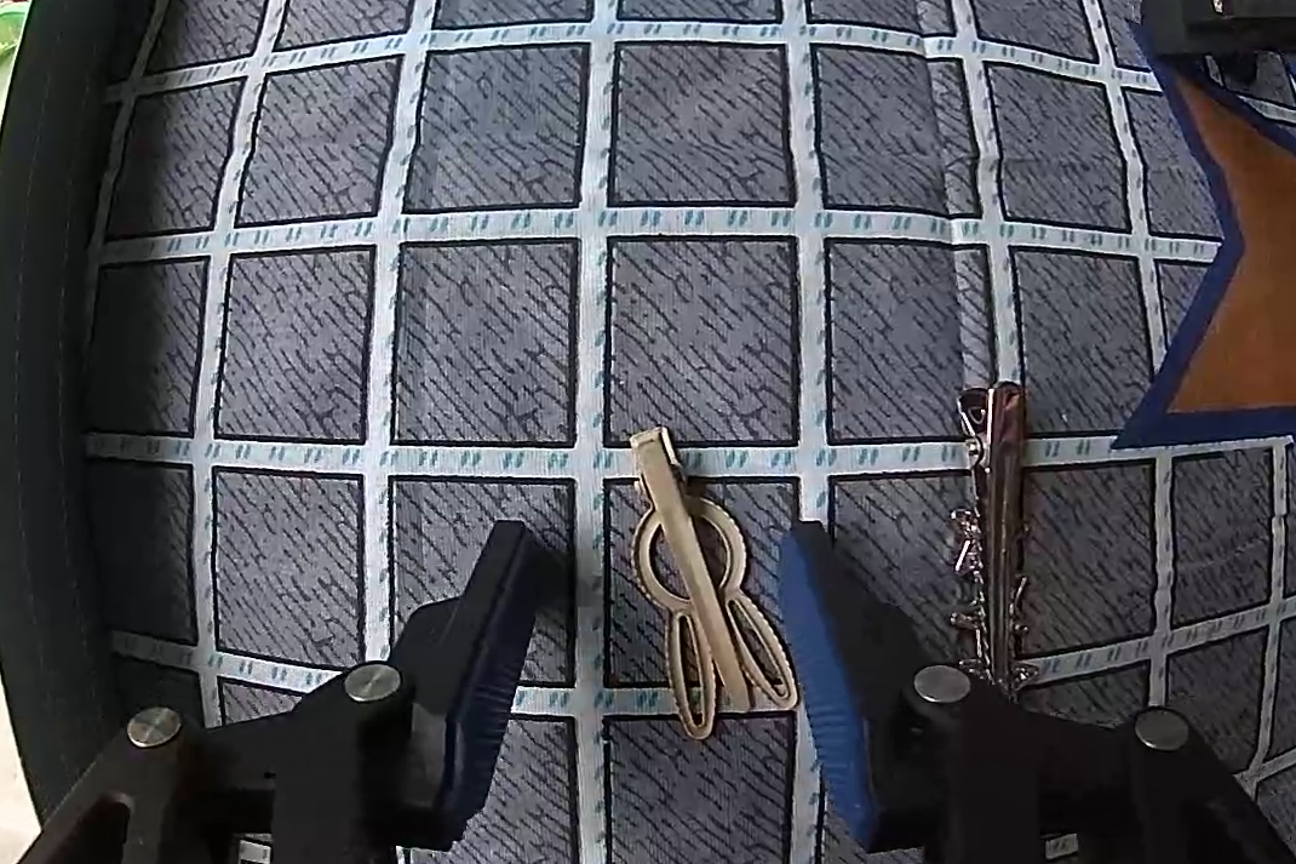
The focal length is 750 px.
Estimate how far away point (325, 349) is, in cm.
13.2
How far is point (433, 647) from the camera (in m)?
0.085
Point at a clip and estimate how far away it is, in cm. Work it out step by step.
Pixel: (721, 640)
Endpoints: (646, 594), (747, 560)
Size in the image = √((747 − 646)² + (594 − 560)²) = 107 px
True size ≈ 1.8 cm
Distance from the camera = focal length × true size / size in the image = 750 × 1.8 / 107 = 12.6 cm
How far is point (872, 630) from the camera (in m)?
0.086
